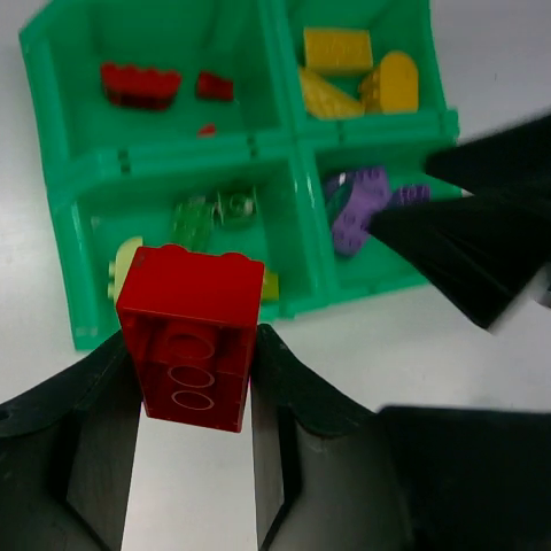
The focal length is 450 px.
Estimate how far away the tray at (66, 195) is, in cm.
34.1
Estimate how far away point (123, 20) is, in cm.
32.0
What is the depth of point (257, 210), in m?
0.384
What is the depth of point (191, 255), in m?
0.108
